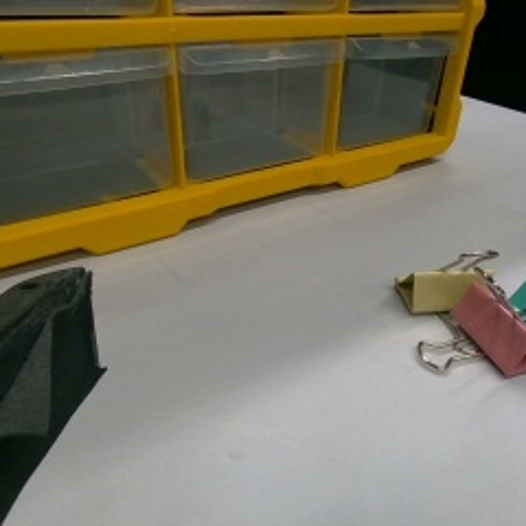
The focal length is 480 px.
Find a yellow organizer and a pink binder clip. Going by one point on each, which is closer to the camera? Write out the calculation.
Yellow organizer: pixel (213, 108), depth ≈ 28.3 cm
Pink binder clip: pixel (513, 347), depth ≈ 19.9 cm
Compare the depths: 19.9 < 28.3
Closer: pink binder clip
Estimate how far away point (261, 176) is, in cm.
32.0
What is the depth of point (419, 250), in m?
0.292
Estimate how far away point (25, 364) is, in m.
0.069
